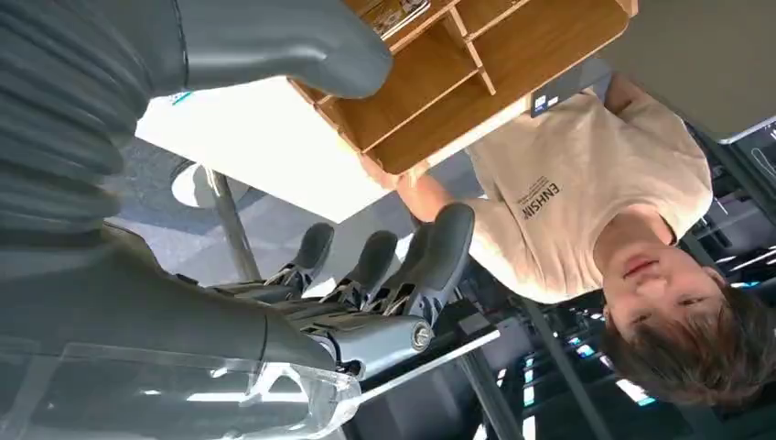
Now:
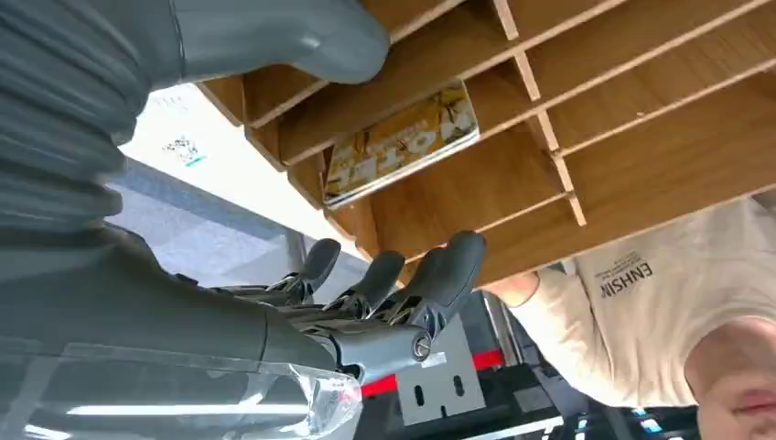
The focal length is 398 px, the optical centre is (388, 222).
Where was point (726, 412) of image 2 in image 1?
[619, 278]
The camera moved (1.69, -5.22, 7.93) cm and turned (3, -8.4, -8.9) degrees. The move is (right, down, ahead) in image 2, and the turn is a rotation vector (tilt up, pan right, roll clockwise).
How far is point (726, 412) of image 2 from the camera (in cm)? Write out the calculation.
In image 1: (619, 278)
Lens distortion: small
With the camera's turn undone = (619, 278) rotated by (-3, 8.4, 8.9) degrees = (693, 351)
Parallax in y = 351 - 412 = -61 px
Pixels from centre = 351 - 222 = 129 px
Depth = (focal length * move down - pixels from centre * move ahead) / parallax = (398 * (-5.22) - 129 * 7.93) / (-61) = (-2077.56 - 1022.97) / (-61) = -3100.53 / (-61) = 50.8 cm
